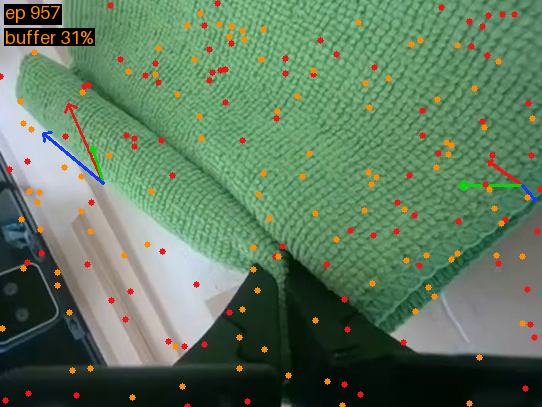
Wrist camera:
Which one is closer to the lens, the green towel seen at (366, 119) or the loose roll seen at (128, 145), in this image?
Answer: green towel
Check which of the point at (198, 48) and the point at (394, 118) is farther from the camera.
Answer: point at (198, 48)
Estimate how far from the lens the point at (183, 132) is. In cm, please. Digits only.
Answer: 12.8
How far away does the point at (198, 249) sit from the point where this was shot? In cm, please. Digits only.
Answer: 11.8
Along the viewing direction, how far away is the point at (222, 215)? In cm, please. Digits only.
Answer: 11.3
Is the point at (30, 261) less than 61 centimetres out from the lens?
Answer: yes
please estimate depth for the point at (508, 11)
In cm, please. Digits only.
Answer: 7.9
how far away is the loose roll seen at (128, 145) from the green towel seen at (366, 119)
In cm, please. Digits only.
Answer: 7.5
